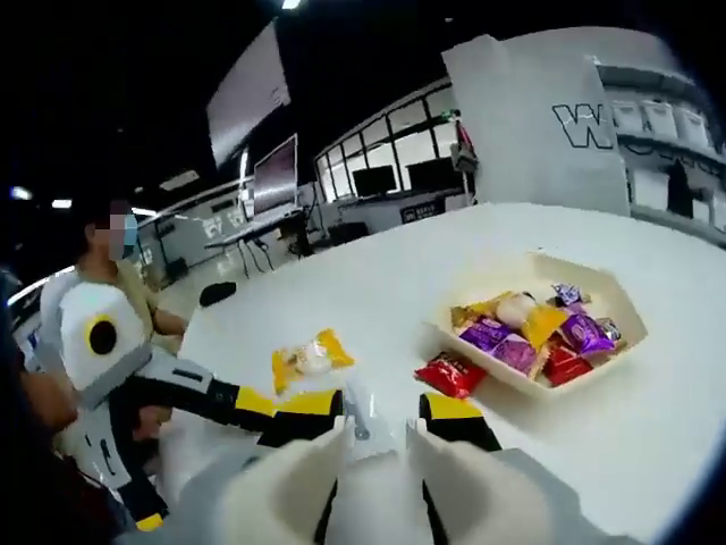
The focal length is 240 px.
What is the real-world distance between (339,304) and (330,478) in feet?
0.86

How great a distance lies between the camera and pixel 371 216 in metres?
2.42

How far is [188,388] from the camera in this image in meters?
0.12

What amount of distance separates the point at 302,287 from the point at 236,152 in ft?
2.23

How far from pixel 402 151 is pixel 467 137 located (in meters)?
1.89

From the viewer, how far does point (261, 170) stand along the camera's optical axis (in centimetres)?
76.8

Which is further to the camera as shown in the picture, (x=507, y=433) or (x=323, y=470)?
(x=507, y=433)

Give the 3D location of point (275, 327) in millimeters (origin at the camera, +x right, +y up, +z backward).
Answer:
(-135, -58, -295)

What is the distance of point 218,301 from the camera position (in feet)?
1.45

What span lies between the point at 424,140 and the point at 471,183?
152.1 centimetres

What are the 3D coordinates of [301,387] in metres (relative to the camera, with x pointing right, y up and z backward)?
(-0.065, -0.088, -0.184)

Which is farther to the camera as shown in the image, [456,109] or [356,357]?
[456,109]

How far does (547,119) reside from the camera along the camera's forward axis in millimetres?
1431

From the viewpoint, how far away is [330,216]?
15.087 feet

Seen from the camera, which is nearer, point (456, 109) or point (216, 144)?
point (216, 144)

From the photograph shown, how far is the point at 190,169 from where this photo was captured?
3269 mm

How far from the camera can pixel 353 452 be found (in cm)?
12.2
